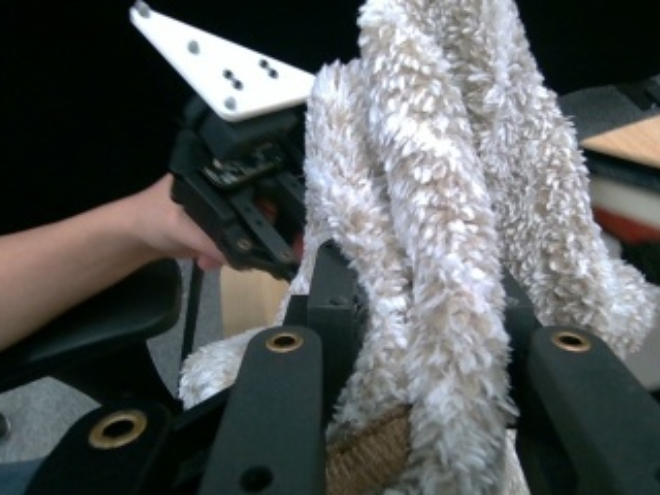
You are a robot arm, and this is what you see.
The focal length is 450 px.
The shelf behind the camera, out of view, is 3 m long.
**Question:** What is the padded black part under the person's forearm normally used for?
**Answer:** It looks like a chair's armrest, which is used for resting an arm while sitting.

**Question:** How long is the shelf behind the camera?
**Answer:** The shelf behind the camera is 3 m long.

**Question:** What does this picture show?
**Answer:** A fluffy, pale cloth is bunched up between black gripper jaws, with a person's hand at another black device with a white plate on the left.

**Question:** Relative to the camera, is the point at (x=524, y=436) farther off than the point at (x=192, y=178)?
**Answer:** No

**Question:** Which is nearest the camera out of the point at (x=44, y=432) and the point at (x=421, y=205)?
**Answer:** point at (x=421, y=205)

